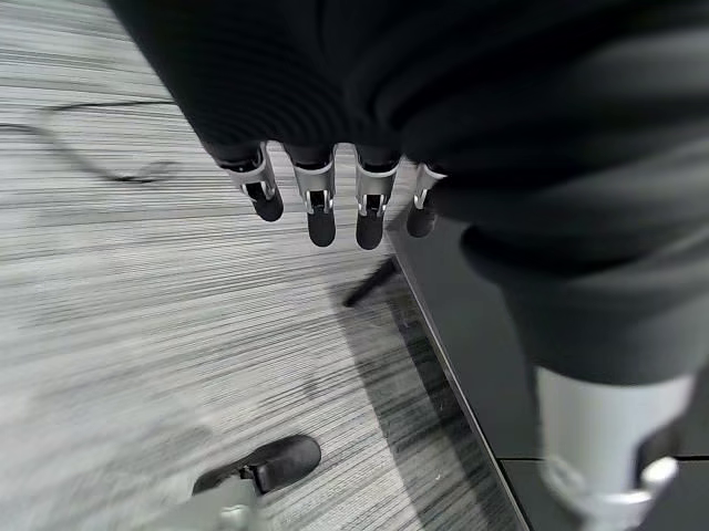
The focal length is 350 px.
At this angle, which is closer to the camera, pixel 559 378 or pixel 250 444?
pixel 559 378

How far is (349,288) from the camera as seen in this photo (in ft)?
2.606

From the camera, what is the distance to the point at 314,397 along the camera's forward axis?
0.658 meters

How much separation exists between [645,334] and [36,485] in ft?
2.203

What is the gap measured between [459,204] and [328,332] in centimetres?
67.6

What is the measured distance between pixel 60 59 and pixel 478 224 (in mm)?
1002

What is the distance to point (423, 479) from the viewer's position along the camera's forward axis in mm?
688

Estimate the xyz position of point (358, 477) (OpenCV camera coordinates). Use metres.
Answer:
(-0.006, 0.347, 0.636)

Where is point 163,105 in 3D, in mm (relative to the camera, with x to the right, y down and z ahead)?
(-434, -397, 769)

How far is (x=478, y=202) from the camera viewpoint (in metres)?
0.062

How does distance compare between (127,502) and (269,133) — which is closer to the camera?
(269,133)

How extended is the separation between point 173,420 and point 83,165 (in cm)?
49.4

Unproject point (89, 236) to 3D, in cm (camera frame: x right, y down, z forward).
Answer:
(-46.8, -8.6, 60.2)

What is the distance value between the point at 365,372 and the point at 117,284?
0.475m

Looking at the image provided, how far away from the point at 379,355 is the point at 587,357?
703 millimetres

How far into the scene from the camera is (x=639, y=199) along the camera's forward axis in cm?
4.8

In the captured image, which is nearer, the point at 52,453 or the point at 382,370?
the point at 52,453

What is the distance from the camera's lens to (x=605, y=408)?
0.236ft

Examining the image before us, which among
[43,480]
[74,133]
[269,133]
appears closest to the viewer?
[269,133]

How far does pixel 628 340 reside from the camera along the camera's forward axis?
2.45 inches

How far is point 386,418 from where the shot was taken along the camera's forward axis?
2.309 ft

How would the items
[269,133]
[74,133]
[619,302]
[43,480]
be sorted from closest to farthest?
[619,302] < [269,133] < [43,480] < [74,133]

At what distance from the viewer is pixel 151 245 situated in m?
0.643
